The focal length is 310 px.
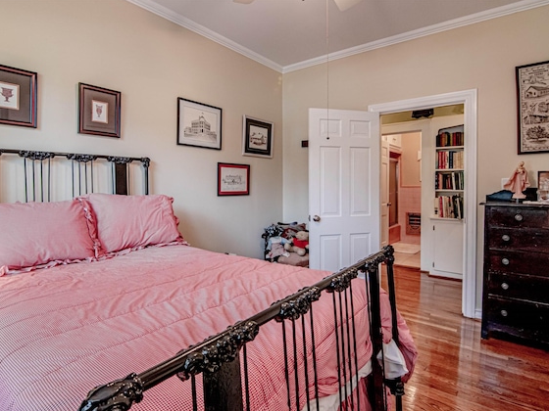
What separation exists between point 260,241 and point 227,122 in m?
1.48

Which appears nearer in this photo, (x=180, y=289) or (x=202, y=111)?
(x=180, y=289)

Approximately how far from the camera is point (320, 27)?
3149 millimetres

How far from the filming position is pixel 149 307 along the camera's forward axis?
1.14 metres

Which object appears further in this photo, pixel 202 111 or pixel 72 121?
pixel 202 111

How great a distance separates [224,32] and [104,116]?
160 cm

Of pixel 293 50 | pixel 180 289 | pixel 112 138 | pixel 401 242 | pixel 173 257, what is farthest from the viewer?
pixel 401 242

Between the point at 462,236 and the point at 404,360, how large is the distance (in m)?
3.42

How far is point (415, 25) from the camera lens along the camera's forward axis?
3.12 metres

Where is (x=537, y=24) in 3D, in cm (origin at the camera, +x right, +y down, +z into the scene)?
(224, -154, 273)

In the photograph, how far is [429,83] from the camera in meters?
3.20

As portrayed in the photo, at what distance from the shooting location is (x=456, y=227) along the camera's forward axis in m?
4.40

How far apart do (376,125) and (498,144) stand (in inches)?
44.4

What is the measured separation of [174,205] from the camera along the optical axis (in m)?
2.94

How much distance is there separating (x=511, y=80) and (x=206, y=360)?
3.46 metres

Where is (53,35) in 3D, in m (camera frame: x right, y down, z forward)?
(-1.52, -1.17, 2.10)

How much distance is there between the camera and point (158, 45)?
9.03ft

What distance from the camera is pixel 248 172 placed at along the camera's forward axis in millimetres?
3731

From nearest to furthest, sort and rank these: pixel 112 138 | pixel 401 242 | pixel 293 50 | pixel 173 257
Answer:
pixel 173 257 < pixel 112 138 < pixel 293 50 < pixel 401 242

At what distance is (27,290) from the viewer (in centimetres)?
127

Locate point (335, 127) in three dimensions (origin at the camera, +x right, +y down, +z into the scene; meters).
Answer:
(0.66, -0.84, 3.38)

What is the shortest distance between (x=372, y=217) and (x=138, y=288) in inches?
107

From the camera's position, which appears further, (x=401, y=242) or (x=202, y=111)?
(x=401, y=242)
